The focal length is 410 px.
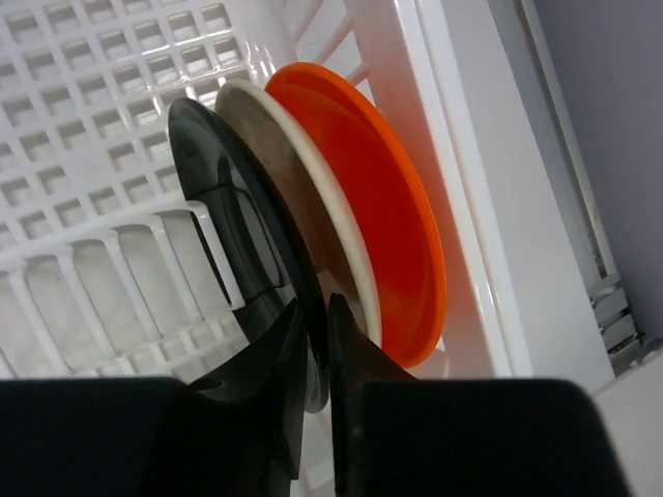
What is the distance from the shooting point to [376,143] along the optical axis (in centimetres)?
14.0

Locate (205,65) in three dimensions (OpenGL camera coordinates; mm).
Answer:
(-77, 112, -244)

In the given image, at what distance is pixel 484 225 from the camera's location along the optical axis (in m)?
0.149

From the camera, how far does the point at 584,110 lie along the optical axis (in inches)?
12.61

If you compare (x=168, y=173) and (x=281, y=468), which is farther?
(x=168, y=173)

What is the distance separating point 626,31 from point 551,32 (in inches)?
2.21

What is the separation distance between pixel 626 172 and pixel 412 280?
0.269 meters

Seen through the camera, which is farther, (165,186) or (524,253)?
(524,253)

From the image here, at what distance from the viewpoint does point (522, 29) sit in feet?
1.020

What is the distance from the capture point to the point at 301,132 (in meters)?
0.131

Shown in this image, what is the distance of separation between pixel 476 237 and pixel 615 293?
0.308m

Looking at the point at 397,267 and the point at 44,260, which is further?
the point at 44,260

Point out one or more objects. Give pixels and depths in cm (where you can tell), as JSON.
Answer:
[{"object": "tan plate", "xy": [311, 202]}, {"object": "black plate", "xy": [236, 223], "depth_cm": 19.4}, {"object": "orange-red plate", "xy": [378, 197], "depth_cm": 14.8}]

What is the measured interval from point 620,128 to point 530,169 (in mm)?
67

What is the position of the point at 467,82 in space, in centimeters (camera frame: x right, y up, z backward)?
(9.9, 12.5, -29.9)

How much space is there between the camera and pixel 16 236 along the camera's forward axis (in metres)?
0.235

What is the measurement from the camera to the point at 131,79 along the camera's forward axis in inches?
9.31

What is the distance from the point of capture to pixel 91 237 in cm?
24.2
